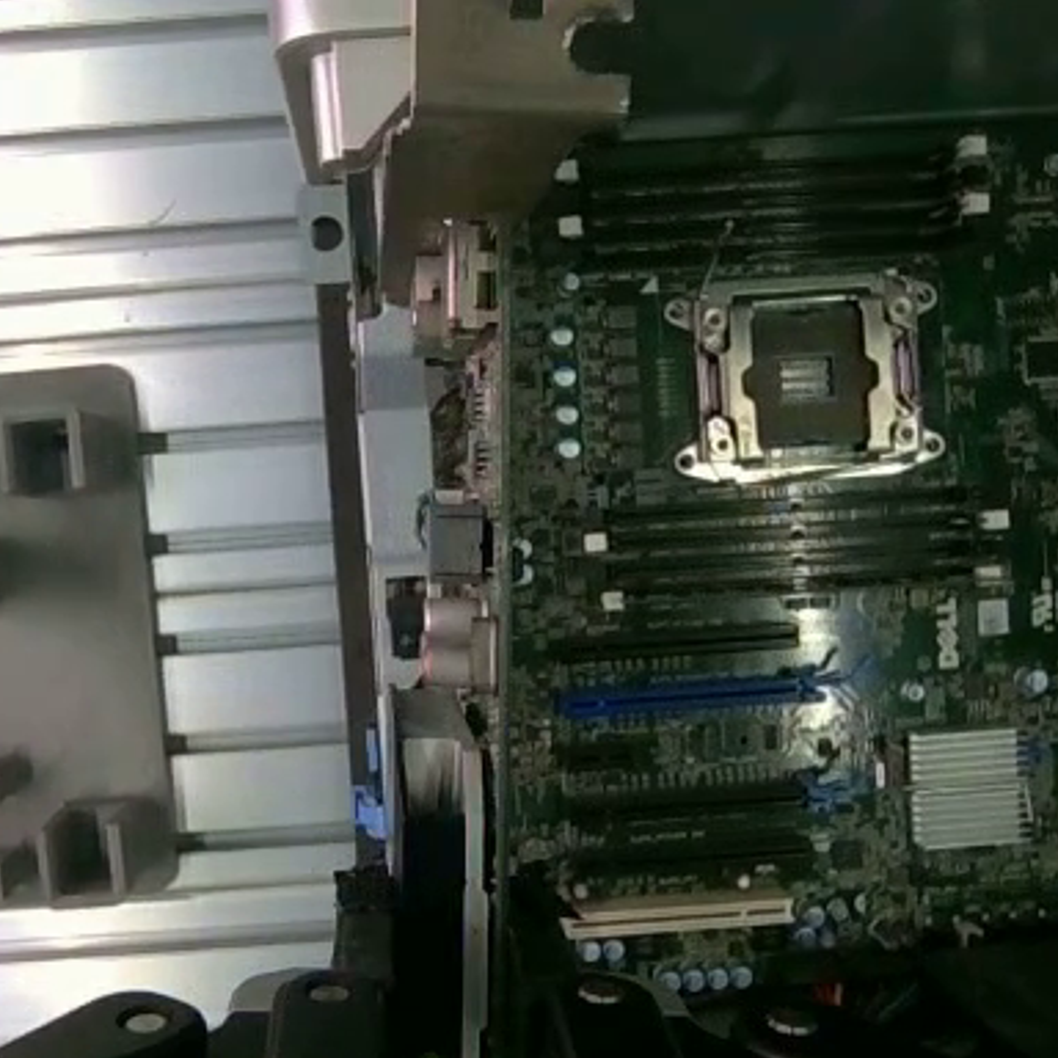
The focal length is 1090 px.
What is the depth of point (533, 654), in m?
0.411
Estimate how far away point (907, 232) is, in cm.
40.1
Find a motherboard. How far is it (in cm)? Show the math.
Pixel: (825, 439)
Edges: (813, 137), (852, 947)
Size in pixels = √((852 - 813)² + (947 - 137)²) = 811 px
Real size ≈ 30.6 cm
Depth = focal length × real size / size in pixels = 1090 × 30.6 / 811 = 41.1 cm
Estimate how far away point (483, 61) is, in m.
0.120
